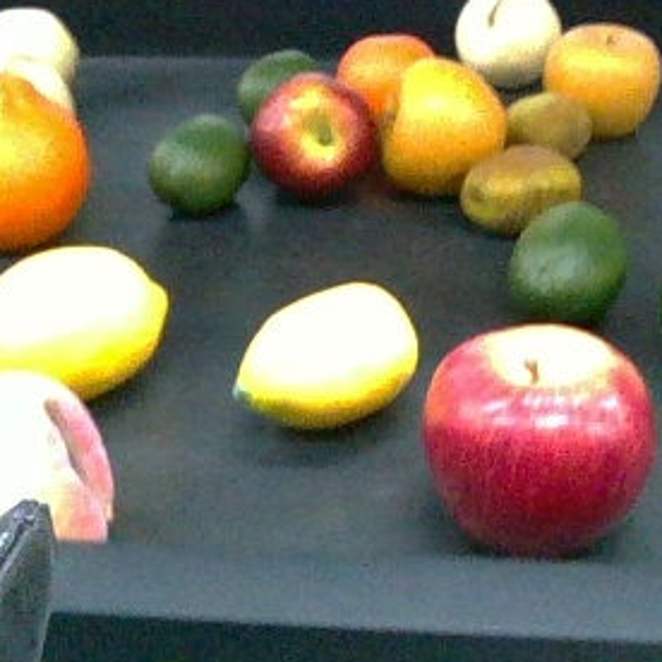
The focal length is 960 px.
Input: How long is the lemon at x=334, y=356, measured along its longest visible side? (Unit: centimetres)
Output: 8.4cm
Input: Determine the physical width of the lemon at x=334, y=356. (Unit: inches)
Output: 2.3in
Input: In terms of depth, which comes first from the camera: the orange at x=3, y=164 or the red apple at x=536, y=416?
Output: the red apple
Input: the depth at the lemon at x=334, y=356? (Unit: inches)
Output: 15.8in
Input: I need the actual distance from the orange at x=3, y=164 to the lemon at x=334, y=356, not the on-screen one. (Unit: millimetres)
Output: 259mm
